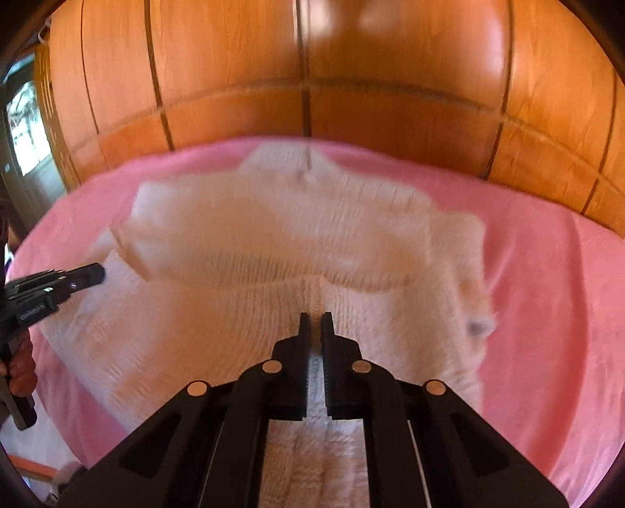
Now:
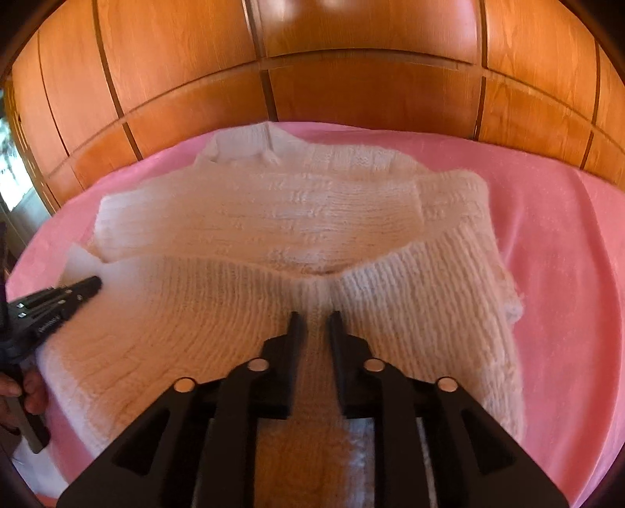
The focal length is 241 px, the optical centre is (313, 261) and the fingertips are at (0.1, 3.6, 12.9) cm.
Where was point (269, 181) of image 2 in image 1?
[305, 200]
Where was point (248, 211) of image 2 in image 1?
[283, 224]
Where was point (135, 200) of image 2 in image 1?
[177, 193]
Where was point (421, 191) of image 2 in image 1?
[431, 227]
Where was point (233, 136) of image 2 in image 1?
[277, 152]
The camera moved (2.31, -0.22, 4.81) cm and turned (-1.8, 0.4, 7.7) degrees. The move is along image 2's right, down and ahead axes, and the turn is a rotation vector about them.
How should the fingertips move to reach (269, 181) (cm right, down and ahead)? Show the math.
Match in image 1: (305, 200)
Lens distortion: too large to triangulate
Depth by eye ≈ 20.9 cm
Right of the camera ≈ -4.0 cm
Down from the camera ≈ -7.3 cm
Offset = (right, down, depth) - fingertips = (-4.0, -7.3, 20.9) - (0.1, 3.6, 12.9) = (-4.1, -10.9, 8.0) cm
If I closed now, would that point be between the fingertips? no
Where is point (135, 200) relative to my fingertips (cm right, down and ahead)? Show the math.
Match in image 1: (177, 193)
Lens distortion: too large to triangulate
Depth by eye ≈ 22.6 cm
Right of the camera ≈ -21.6 cm
Down from the camera ≈ -7.5 cm
Offset = (right, down, depth) - fingertips = (-21.6, -7.5, 22.6) - (0.1, 3.6, 12.9) = (-21.7, -11.1, 9.7) cm
If I closed now, would that point be between the fingertips? no
